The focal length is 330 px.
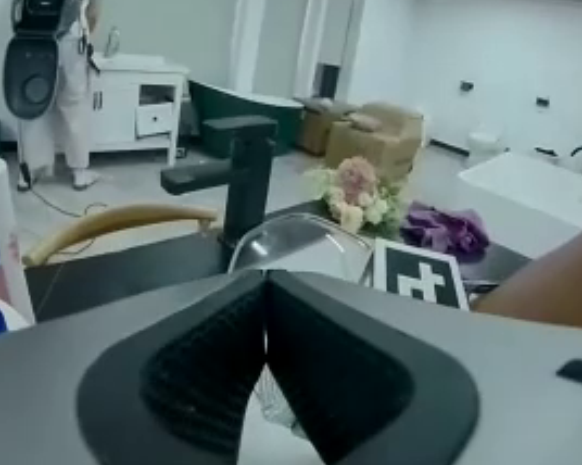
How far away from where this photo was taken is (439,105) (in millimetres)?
4677

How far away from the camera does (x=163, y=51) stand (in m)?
2.430

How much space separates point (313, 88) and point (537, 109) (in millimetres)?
3153

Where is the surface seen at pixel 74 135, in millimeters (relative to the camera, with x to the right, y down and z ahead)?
(-1287, -492, 1654)

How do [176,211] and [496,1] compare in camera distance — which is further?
[496,1]

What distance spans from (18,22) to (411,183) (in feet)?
11.389

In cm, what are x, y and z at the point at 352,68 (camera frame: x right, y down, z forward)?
(90.0, -217.0, 405.2)

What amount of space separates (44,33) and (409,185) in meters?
3.195

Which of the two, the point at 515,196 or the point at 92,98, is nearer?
the point at 515,196

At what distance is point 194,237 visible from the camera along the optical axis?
0.487 meters

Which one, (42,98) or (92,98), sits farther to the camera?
(92,98)

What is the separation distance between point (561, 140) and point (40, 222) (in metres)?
5.543

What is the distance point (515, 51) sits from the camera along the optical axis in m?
3.634

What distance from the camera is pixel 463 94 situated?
4.371 m

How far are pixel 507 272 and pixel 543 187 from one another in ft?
5.561

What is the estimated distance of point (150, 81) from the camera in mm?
1984

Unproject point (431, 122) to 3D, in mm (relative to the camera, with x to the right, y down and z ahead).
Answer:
(2285, -1618, 4888)

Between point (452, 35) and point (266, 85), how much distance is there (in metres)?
3.109

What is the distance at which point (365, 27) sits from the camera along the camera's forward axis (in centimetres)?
382.9

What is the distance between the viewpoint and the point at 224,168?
413 millimetres

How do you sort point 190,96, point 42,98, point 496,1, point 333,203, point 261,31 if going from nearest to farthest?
point 333,203
point 42,98
point 190,96
point 261,31
point 496,1

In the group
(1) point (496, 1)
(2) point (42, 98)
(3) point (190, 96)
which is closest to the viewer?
(2) point (42, 98)

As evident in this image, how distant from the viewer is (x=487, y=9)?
3603 mm
